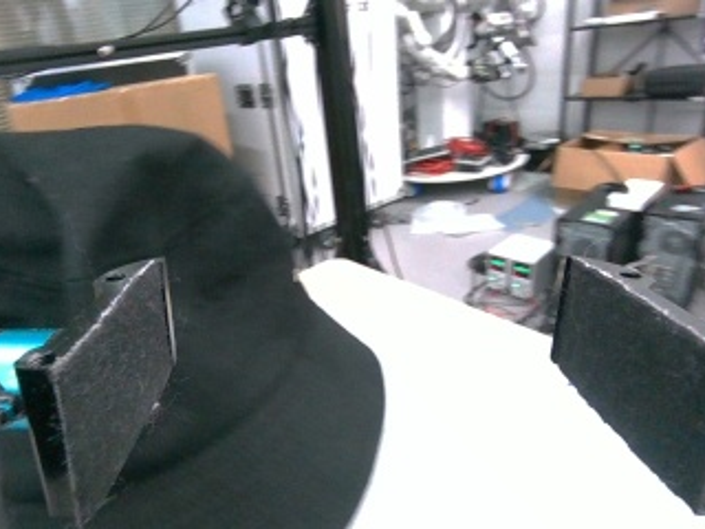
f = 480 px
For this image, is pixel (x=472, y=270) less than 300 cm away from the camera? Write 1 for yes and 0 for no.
1
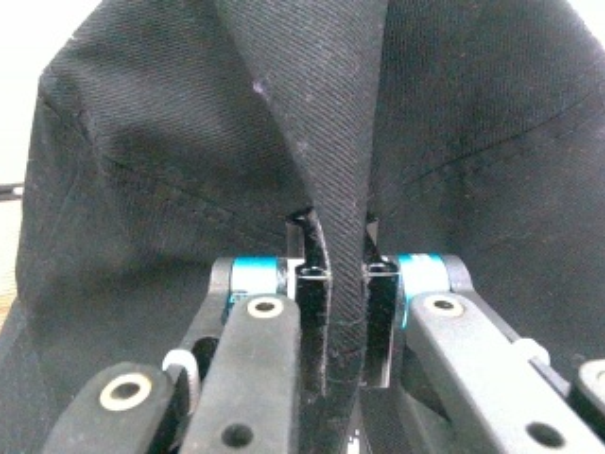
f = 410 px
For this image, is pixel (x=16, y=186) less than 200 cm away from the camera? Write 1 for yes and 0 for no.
1
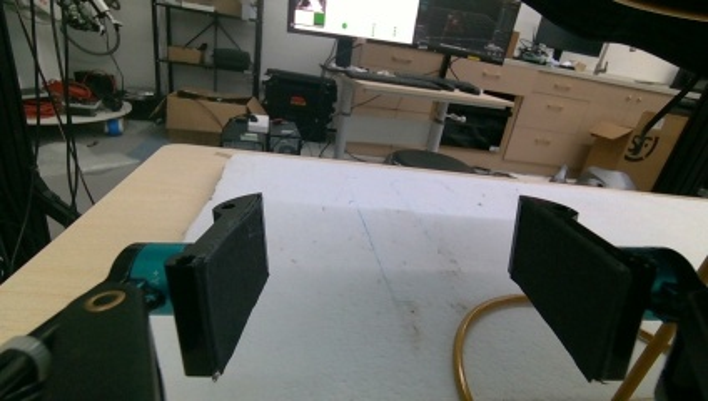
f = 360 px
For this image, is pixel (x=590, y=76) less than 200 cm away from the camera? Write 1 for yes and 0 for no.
0
